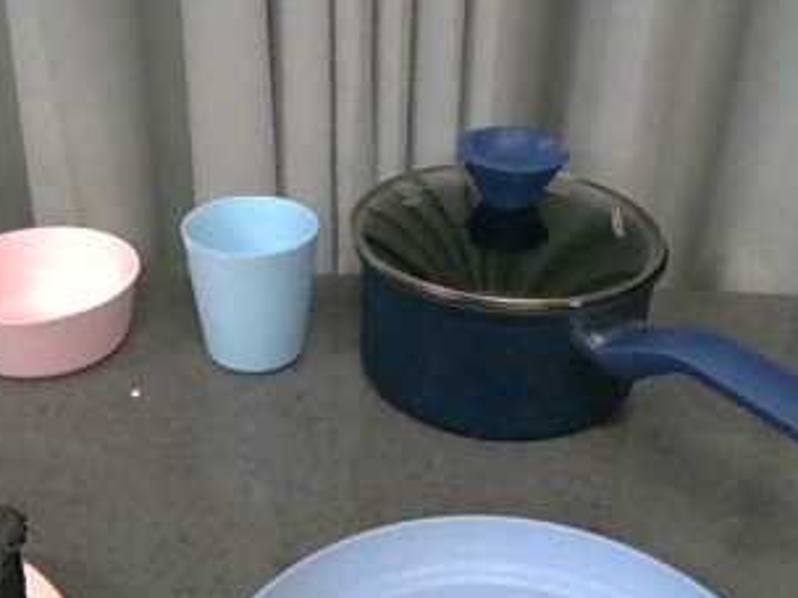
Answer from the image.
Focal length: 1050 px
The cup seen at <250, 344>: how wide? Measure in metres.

Best guess: 0.066 m.

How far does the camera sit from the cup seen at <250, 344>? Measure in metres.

I'd say 0.597 m.

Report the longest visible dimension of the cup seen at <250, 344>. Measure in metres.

I'd say 0.107 m.

